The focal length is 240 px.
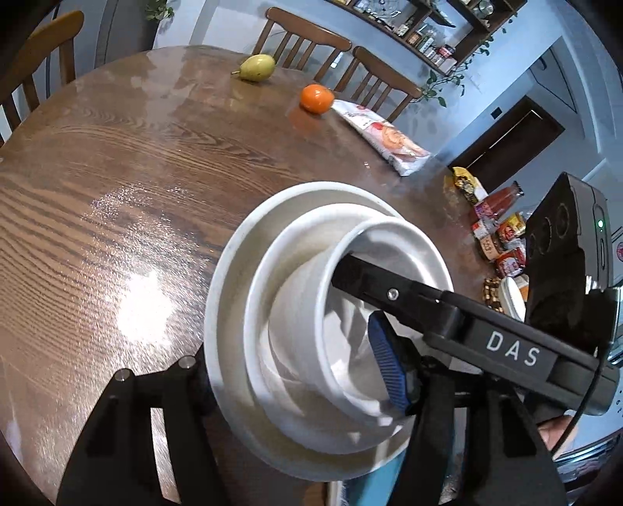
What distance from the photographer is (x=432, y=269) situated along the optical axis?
12.9 cm

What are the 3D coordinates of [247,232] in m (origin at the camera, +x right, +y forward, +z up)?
(-0.025, 0.090, 0.008)

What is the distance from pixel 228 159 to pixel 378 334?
22.1 cm

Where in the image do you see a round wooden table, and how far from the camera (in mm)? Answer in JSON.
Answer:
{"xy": [116, 175], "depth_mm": 153}

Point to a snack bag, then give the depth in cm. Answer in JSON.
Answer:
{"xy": [385, 136], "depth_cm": 38.7}

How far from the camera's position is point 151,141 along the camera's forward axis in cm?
18.8

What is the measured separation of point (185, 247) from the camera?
0.538ft

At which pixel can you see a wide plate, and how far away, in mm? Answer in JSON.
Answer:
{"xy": [226, 280], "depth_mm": 83}

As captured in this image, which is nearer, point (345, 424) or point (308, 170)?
point (345, 424)

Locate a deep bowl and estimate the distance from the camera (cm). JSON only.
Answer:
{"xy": [311, 311], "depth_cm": 8.0}

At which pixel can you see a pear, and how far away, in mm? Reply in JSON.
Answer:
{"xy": [256, 66], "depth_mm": 312}

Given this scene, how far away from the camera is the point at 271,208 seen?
0.099 m

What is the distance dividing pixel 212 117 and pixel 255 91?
0.139 meters

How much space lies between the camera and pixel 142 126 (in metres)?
0.189

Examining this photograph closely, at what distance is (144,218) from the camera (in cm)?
15.5

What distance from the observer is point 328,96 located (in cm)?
35.1

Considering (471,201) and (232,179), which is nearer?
(232,179)

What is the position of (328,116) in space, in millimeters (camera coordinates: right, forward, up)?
(31, 405, 265)

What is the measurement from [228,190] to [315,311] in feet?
0.567

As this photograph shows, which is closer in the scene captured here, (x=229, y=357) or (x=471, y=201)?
(x=229, y=357)

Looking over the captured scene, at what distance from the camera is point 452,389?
6.3 cm

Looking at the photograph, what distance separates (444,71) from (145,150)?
1.390 m
